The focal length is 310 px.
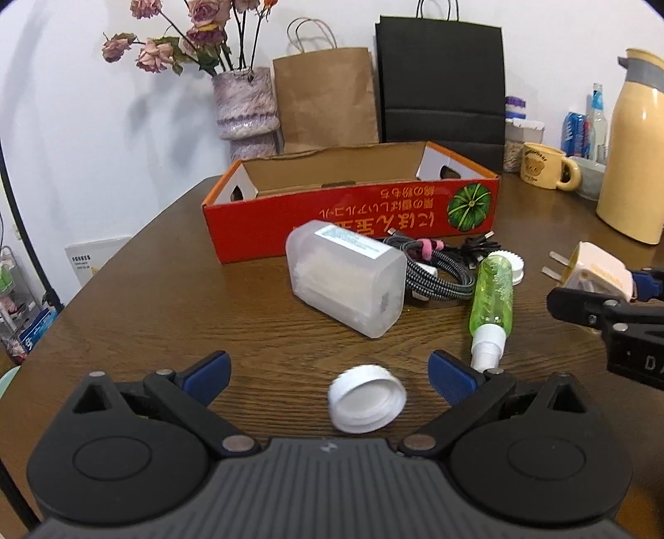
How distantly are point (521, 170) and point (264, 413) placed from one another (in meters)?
0.65

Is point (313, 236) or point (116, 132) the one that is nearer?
point (313, 236)

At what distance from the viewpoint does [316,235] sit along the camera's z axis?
0.738 ft

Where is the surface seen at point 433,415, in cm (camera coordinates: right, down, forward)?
(6.3, 8.4, 16.8)

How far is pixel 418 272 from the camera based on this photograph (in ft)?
0.77

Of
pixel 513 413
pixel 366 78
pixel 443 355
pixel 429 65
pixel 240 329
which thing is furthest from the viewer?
pixel 366 78

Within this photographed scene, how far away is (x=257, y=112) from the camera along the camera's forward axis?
0.55 metres

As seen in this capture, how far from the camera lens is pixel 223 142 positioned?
70.3 centimetres

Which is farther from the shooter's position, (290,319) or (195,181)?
(195,181)

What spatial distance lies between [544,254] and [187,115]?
818 mm

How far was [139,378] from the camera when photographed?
20.4 cm

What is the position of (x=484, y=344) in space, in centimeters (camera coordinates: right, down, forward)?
(9.8, 4.3, 17.7)

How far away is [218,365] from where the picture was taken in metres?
0.12

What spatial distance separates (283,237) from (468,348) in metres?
0.21

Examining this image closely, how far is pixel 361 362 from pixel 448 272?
0.442 feet

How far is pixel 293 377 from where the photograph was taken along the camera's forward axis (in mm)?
203

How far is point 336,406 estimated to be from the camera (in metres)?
0.15

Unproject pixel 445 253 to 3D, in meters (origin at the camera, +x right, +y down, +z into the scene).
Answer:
(0.115, -0.024, 0.295)

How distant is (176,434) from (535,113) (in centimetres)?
89.3

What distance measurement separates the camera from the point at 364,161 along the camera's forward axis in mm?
511

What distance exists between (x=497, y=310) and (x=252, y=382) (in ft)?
0.58

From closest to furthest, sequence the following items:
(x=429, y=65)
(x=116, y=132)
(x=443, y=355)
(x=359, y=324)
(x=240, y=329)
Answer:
(x=443, y=355)
(x=359, y=324)
(x=240, y=329)
(x=429, y=65)
(x=116, y=132)
